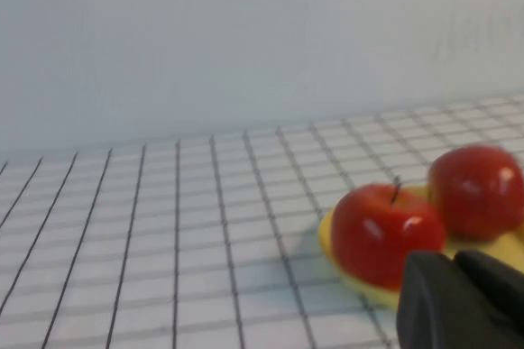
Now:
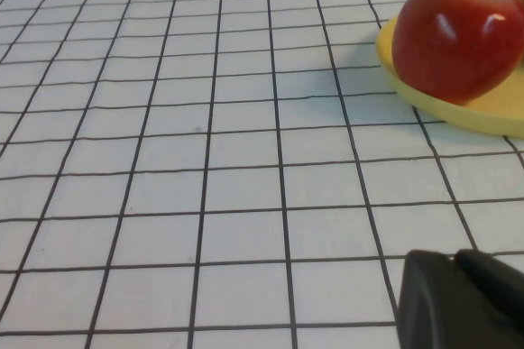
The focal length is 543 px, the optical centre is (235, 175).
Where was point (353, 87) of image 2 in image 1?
[303, 276]
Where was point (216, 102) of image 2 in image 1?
[179, 299]
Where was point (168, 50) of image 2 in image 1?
[131, 251]
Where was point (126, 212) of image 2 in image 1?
out of view
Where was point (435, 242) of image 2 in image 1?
out of view
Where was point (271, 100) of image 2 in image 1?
[231, 295]
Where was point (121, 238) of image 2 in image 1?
out of view
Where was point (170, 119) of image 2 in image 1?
[137, 320]
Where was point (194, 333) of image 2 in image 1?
out of view
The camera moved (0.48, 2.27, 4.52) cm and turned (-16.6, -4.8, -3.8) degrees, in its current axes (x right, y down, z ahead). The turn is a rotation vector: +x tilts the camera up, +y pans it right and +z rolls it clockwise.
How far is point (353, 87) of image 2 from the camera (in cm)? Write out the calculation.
Match in image 1: (303, 276)
Lens distortion: small
Without the rotation = (303, 276) rotated by (16.6, 4.8, 3.8) degrees = (347, 123)
Parallax in y = 123 - 87 = 36 px
Pixels from centre = 123 - 175 = -52 px
Depth = (focal length × move down - pixels from centre × move ahead) / parallax = (543 × 2.27 - (-52) × 4.52) / 36 = (1232.61 - (-235.04)) / 36 = 1467.65 / 36 = 40.8 cm
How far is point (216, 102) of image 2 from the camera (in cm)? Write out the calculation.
Match in image 1: (179, 299)
Lens distortion: small
Without the rotation = (179, 299) rotated by (16.6, 4.8, 3.8) degrees = (223, 137)
Parallax in y = 137 - 102 = 35 px
Pixels from centre = 137 - 175 = -38 px
Depth = (focal length × move down - pixels from centre × move ahead) / parallax = (543 × 2.27 - (-38) × 4.52) / 35 = (1232.61 - (-171.76)) / 35 = 1404.37 / 35 = 40.1 cm
